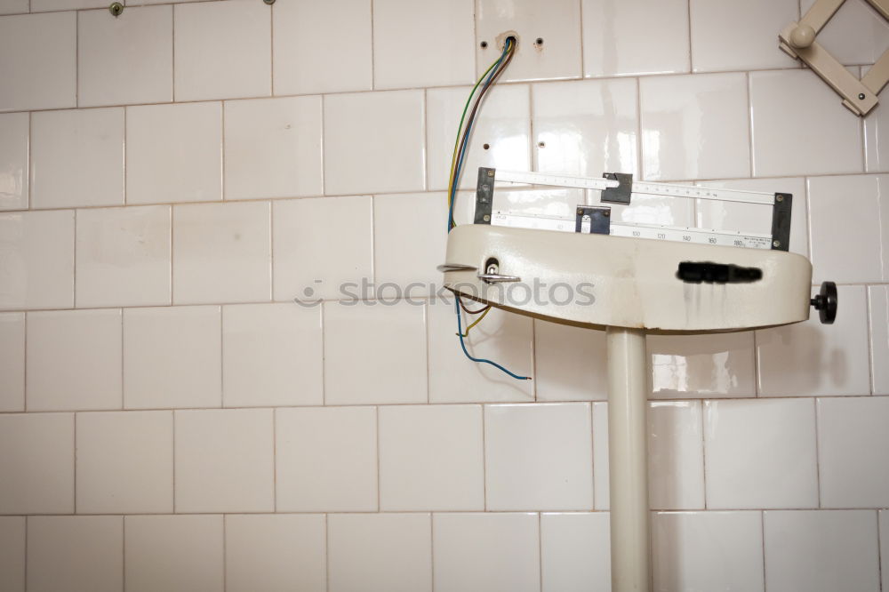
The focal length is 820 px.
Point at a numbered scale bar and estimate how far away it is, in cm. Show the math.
Position in the image: (637, 230)
Edge pixels: (491, 217), (771, 241)
Size in pixels = sqrt((771 - 491)**2 + (241 - 217)**2) = 281 px
Physical size ~ 32.7 cm
Depth = focal length * physical size / size in pixels = 820 * 32.7 / 281 = 95.4 cm
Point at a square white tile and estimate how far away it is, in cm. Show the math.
Position in the image: (756, 211)
Edge pixels: (695, 204), (808, 215)
Size in pixels = sqrt((808 - 695)**2 + (215 - 204)**2) = 114 px
Physical size ~ 15.3 cm
Depth = focal length * physical size / size in pixels = 820 * 15.3 / 114 = 110.1 cm
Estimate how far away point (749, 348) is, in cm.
110.0
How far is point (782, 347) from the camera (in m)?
1.100
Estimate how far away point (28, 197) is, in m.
1.191
